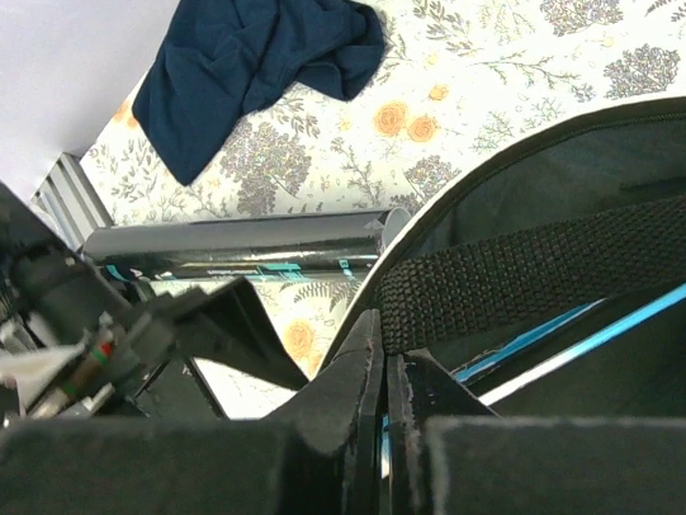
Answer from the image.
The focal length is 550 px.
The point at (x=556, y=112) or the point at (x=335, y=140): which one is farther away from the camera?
point at (x=335, y=140)
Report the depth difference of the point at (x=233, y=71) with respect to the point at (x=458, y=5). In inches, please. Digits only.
3.9
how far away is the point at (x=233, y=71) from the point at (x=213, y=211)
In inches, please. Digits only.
6.3
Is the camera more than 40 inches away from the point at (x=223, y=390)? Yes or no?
no
